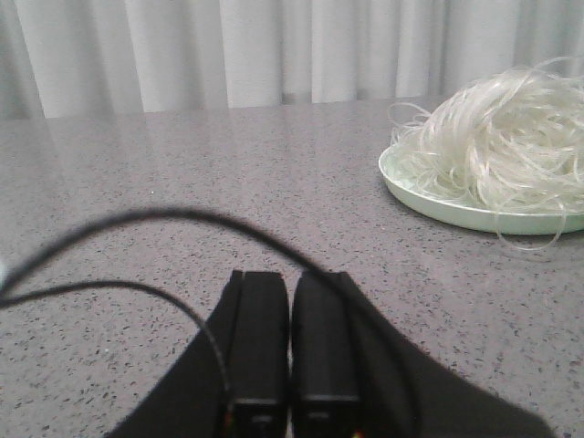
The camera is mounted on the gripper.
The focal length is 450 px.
distance from camera to the plate near 438,203? Don't use digits. -> Twelve inches.
distance from camera to the spot at pixel 286,148? Don't use digits. -> Twenty inches.
distance from camera to the spot at pixel 554,26? Don't use digits. -> Twenty-seven inches.
distance from camera to the spot at pixel 549,386? Don't use digits. -> Seven inches.
distance from camera to the spot at pixel 355,85? Don't use digits. -> Twenty-eight inches.
distance from camera to the spot at pixel 473,94? Don't use digits. -> Thirteen inches.
The spot at pixel 304,412 — depth? Don't use digits. -> Three inches.
